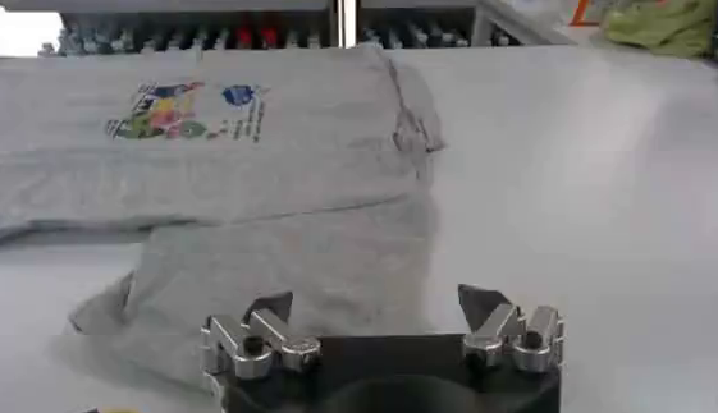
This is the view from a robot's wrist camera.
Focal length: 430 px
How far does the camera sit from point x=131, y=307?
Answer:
24.3 cm.
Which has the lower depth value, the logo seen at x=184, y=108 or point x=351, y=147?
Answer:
Point x=351, y=147.
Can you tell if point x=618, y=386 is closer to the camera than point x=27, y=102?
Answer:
Yes.
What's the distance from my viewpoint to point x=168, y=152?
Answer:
38.1 cm.
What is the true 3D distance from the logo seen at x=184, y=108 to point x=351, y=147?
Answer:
19.7 cm.
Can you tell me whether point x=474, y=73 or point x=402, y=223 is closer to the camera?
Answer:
Point x=402, y=223.
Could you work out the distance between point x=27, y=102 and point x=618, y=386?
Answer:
58.7 cm.
